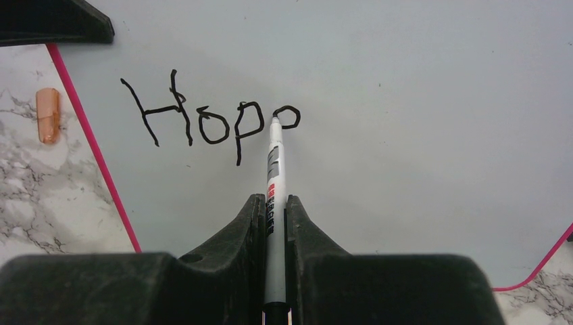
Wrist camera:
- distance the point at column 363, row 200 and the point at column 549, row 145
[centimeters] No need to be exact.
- 15 centimeters
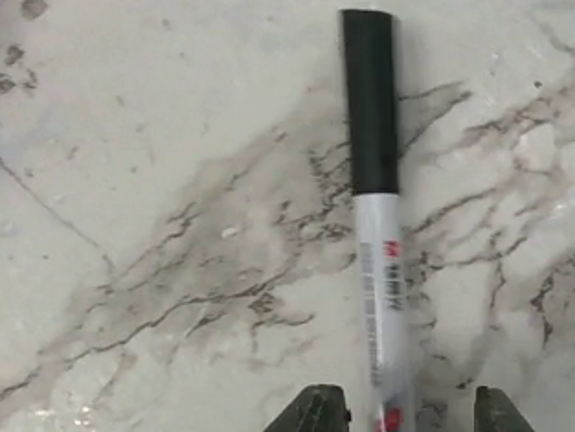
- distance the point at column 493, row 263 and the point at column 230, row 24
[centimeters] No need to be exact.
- 8 centimeters
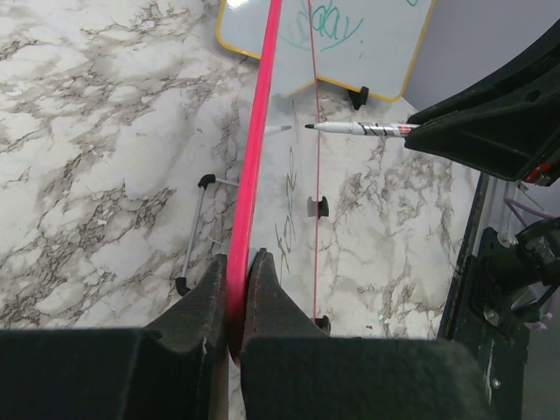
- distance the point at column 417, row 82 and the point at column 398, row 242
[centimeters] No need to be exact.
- 42 centimeters
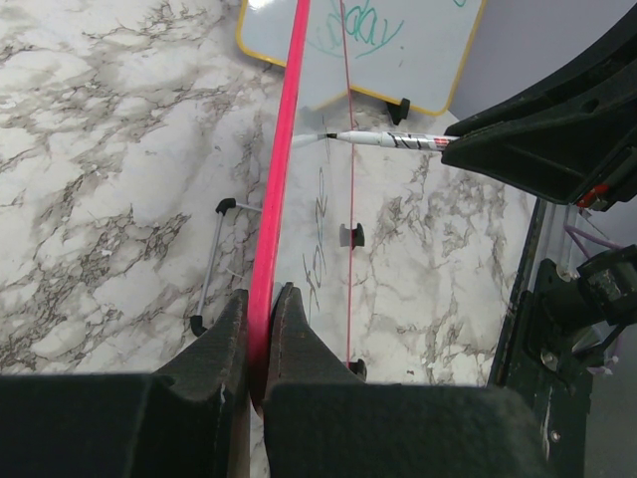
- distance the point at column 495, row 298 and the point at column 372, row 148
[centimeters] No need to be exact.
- 27 centimeters
